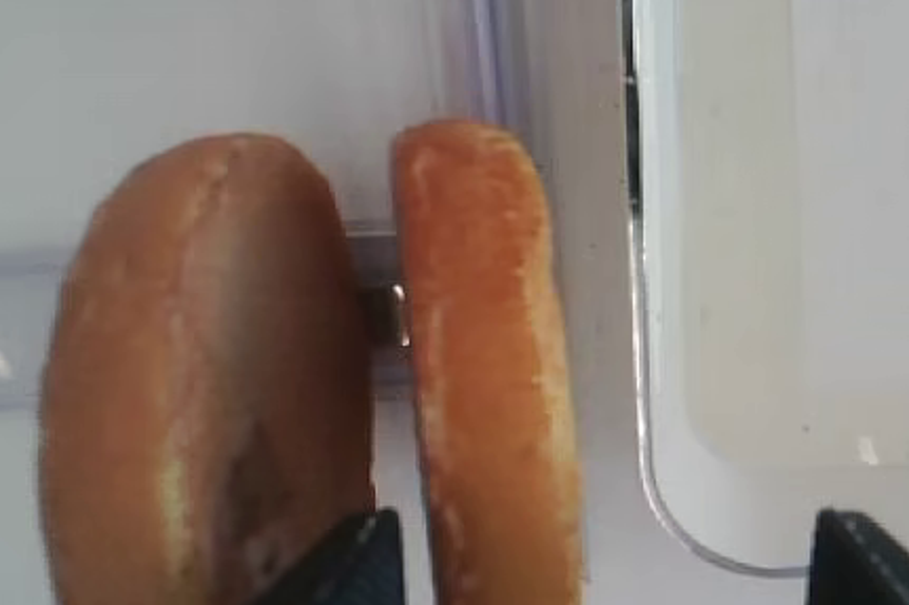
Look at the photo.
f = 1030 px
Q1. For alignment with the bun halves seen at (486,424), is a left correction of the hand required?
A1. yes

